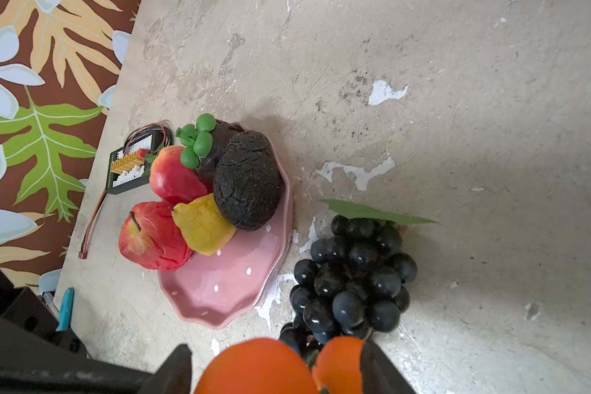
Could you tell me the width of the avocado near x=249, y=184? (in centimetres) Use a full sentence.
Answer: The real width of the avocado near x=249, y=184 is roughly 5.7 cm.
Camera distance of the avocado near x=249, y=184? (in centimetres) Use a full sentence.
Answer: The estimated depth of the avocado near x=249, y=184 from the camera is 22.8 cm.
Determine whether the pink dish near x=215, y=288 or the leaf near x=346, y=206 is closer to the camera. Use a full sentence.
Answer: In this photo, of the pink dish near x=215, y=288 and the leaf near x=346, y=206, the one closer to the camera is the leaf.
